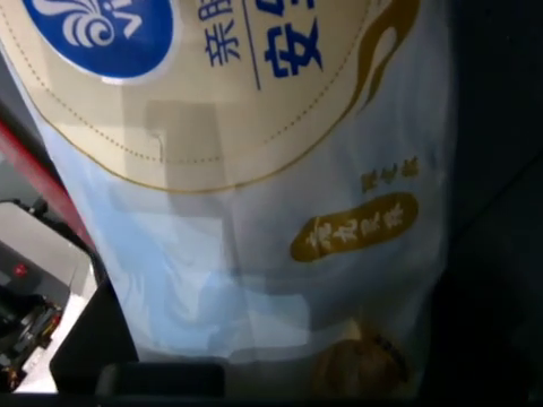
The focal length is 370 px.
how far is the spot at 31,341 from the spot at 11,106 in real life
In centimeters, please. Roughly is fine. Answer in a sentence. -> The segment joining the spot at 11,106 and the spot at 31,341 has a length of 91 cm.
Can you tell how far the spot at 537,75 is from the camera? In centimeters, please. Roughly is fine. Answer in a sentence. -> Looking through the camera, the spot at 537,75 is about 28 cm away.
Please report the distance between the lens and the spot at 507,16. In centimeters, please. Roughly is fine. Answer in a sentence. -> Seen from the camera, the spot at 507,16 lies at a depth of 27 cm.
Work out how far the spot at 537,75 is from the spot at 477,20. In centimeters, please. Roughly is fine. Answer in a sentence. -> The estimated distance from the spot at 477,20 to the spot at 537,75 is 6 cm.
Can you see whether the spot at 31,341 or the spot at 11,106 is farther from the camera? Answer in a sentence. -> In this photo, of the spot at 31,341 and the spot at 11,106, the more distant one is the spot at 31,341.
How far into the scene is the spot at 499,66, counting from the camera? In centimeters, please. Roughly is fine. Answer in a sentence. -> Measured from the camera, the spot at 499,66 is 29 cm away.
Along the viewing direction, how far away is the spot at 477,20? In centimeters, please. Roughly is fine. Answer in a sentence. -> The camera is separated from the spot at 477,20 by 28 cm.
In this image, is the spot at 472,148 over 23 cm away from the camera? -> yes
